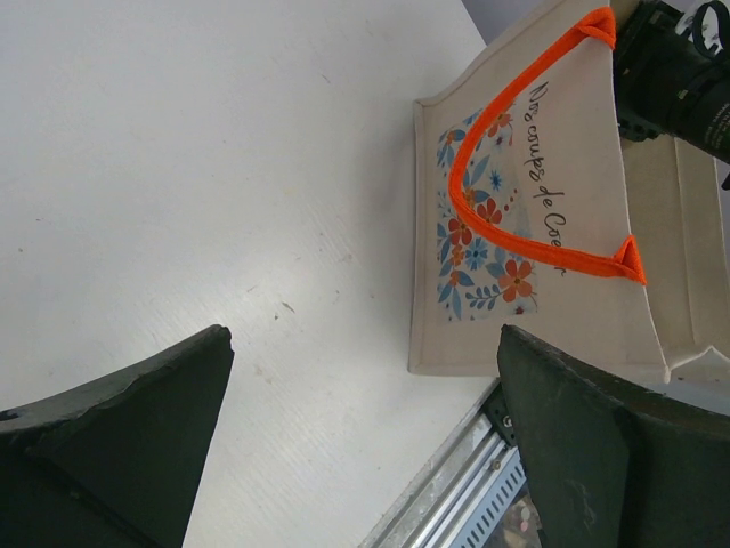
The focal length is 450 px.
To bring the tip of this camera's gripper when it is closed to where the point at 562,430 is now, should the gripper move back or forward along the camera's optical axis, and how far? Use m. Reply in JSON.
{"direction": "back", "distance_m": 0.054}

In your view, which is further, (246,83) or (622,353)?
(246,83)

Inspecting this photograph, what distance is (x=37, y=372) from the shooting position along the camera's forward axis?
0.329 m

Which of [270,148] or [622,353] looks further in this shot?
[270,148]

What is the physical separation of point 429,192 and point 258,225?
209 millimetres

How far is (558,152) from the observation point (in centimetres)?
36.2

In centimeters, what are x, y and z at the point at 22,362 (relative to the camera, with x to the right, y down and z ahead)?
(-25.3, 6.2, 32.6)

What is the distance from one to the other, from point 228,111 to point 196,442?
1.268ft

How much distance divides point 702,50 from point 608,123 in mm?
112

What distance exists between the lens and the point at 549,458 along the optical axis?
103 millimetres

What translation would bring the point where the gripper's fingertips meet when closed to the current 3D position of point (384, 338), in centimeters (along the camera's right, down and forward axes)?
(2.1, 4.7, 33.7)

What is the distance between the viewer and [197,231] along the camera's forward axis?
15.89 inches

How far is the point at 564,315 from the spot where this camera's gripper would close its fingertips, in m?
0.267

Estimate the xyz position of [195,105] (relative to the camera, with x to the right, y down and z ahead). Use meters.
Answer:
(-0.161, -0.163, 0.420)

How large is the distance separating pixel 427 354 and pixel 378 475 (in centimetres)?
13.6

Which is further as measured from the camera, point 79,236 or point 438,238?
point 438,238

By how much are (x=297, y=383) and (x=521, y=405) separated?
1.091 feet

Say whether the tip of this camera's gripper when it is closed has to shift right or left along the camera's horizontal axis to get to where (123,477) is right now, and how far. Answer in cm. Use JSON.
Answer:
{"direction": "left", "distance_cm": 4.8}

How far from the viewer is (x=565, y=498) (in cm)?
9.5

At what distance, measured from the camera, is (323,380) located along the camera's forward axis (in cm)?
44.4

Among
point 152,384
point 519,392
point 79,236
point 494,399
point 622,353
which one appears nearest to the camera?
point 152,384

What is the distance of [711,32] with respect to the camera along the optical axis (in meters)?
0.356

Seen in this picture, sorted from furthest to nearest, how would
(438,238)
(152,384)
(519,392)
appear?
1. (438,238)
2. (519,392)
3. (152,384)

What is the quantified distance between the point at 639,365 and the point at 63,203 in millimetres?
451

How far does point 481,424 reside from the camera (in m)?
0.541

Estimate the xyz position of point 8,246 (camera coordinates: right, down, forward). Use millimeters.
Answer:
(-268, -24, 332)

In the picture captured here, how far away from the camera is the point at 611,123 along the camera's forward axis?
321mm
